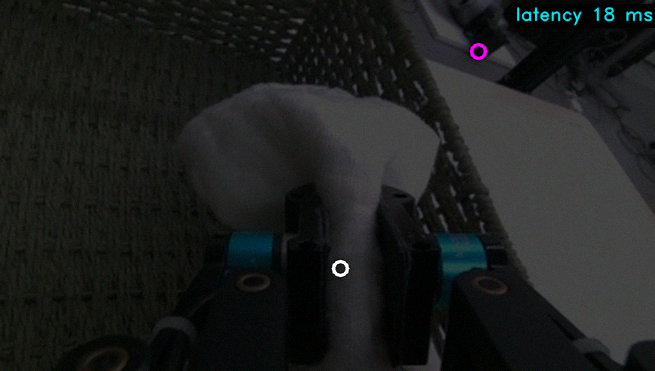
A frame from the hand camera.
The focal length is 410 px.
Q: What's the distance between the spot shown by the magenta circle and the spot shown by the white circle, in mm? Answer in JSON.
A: {"result_mm": 2586}
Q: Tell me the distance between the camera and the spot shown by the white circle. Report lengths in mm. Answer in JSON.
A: {"result_mm": 90}
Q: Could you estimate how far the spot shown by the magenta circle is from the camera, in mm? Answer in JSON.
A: {"result_mm": 2402}
